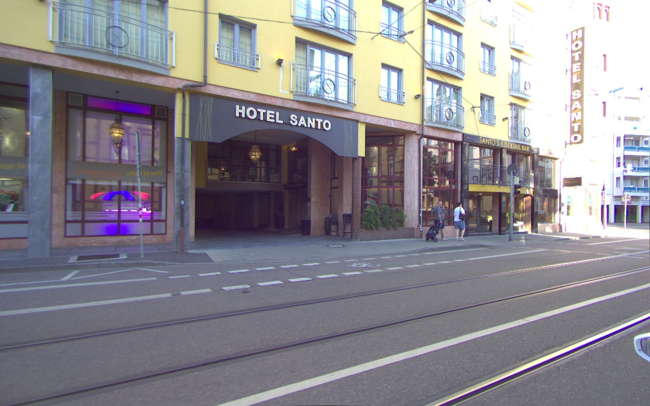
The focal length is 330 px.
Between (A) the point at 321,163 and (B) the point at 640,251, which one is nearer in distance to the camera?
(B) the point at 640,251

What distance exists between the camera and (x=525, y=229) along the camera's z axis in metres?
21.5

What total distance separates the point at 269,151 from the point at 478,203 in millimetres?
15971

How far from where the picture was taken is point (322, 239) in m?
15.5

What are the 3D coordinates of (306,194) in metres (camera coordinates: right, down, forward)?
(-1.07, -0.55, 17.45)

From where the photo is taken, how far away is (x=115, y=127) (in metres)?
11.0

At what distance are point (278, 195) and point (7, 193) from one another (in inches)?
544

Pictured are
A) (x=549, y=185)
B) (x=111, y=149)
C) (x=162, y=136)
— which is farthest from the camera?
(x=549, y=185)

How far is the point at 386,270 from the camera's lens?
8.75 meters

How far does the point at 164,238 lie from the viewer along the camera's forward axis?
507 inches

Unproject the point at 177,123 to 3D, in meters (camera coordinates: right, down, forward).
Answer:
(-4.76, -2.50, 10.61)

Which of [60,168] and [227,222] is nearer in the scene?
[60,168]

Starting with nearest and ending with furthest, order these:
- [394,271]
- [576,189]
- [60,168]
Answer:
[394,271] → [60,168] → [576,189]

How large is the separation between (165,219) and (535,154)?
72.4 ft

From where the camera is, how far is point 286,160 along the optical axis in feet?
65.8

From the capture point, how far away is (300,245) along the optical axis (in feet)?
43.1

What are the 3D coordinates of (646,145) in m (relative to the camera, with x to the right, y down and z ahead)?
(45.53, -8.27, 47.63)

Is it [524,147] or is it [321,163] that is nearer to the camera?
[321,163]

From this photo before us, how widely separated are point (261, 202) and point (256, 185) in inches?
198

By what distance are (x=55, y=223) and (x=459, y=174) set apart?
17.6 meters

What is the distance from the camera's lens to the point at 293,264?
9838mm

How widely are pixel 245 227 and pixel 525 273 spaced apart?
18.6 m

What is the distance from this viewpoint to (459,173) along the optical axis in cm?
1781
